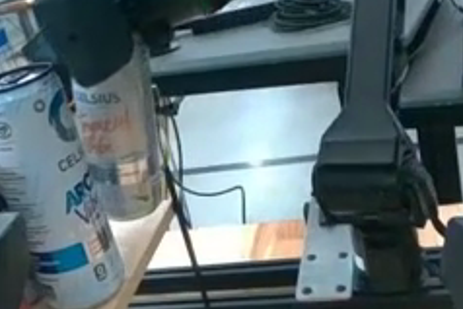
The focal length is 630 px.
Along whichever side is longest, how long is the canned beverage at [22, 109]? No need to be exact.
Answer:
It's 158 millimetres long.
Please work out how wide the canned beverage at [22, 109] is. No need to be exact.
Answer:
My estimate is 50 millimetres.
